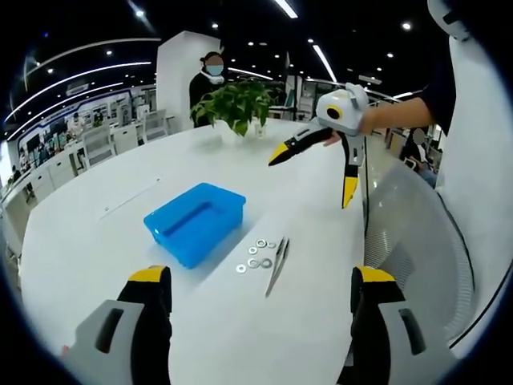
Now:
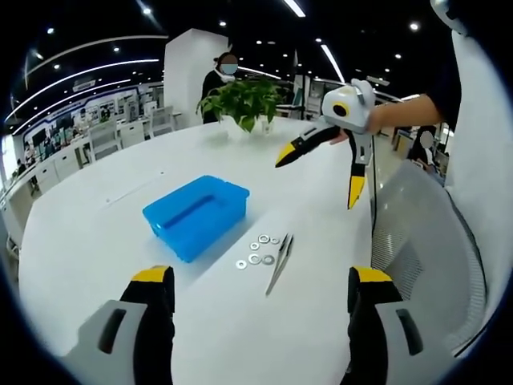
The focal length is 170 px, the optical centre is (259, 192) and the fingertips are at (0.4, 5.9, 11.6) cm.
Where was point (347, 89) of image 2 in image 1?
[341, 93]
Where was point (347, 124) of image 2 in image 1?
[340, 127]
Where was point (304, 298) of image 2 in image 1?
[301, 299]
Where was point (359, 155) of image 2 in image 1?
[352, 156]
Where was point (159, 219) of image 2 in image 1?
[160, 227]
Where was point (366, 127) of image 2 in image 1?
[359, 129]
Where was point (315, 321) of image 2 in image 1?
[313, 319]
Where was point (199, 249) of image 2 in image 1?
[200, 256]
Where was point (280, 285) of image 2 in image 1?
[278, 286]
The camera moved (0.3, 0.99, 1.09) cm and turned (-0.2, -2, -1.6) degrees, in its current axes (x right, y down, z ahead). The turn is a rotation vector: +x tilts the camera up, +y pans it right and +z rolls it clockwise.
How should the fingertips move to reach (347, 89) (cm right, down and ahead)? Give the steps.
Match in image 1: (341, 93)
Lens distortion: too large to triangulate
Estimated depth ≈ 19.9 cm
Right of the camera ≈ 13.5 cm
Down from the camera ≈ -15.9 cm
Offset = (right, down, depth) - fingertips = (13.5, -15.9, 19.9) - (0.4, 5.9, 11.6) = (13.1, -21.8, 8.3) cm
Between the fingers? no
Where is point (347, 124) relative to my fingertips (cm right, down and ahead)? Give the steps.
Match in image 1: (340, 127)
Lens distortion: too large to triangulate
Estimated depth ≈ 22.9 cm
Right of the camera ≈ 14.0 cm
Down from the camera ≈ -10.9 cm
Offset = (right, down, depth) - fingertips = (14.0, -10.9, 22.9) - (0.4, 5.9, 11.6) = (13.6, -16.8, 11.3) cm
Between the fingers? no
